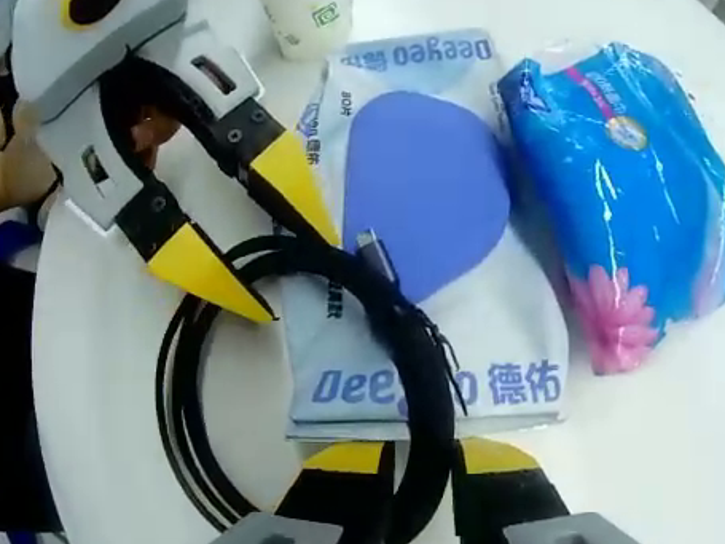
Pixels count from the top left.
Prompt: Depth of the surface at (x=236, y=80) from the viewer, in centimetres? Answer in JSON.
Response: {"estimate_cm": 11.2}

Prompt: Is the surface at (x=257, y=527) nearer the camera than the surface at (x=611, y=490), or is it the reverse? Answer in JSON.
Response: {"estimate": "surface at (x=257, y=527)"}

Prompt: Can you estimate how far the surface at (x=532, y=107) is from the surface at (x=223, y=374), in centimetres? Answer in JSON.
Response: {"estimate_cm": 16.9}

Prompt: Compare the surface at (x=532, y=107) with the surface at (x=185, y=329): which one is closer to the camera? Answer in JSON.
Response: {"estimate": "surface at (x=532, y=107)"}

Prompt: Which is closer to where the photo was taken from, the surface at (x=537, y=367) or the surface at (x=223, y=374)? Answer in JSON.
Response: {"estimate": "surface at (x=537, y=367)"}

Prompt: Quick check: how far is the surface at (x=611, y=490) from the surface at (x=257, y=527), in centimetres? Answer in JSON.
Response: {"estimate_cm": 14.6}

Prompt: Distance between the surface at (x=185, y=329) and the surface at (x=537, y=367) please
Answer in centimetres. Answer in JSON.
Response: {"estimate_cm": 15.0}

